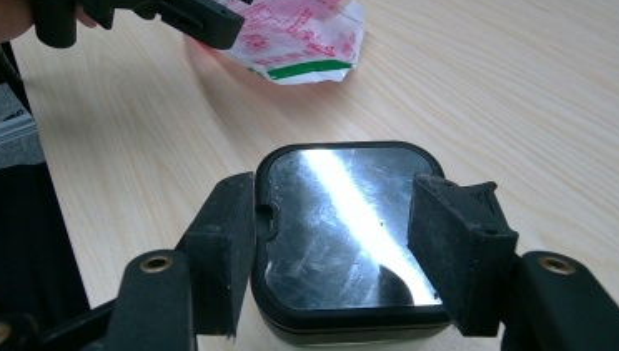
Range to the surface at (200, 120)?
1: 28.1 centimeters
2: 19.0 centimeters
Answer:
1
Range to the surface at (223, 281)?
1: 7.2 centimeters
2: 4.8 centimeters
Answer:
1
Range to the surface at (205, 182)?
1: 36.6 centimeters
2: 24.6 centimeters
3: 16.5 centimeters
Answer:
2
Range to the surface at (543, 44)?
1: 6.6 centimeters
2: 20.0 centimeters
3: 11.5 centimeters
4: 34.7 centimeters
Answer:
4
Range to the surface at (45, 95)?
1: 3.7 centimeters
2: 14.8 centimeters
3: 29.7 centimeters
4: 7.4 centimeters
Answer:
3
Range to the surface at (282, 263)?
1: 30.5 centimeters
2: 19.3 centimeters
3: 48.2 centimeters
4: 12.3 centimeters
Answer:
4
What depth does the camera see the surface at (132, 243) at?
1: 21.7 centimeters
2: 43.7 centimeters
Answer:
1
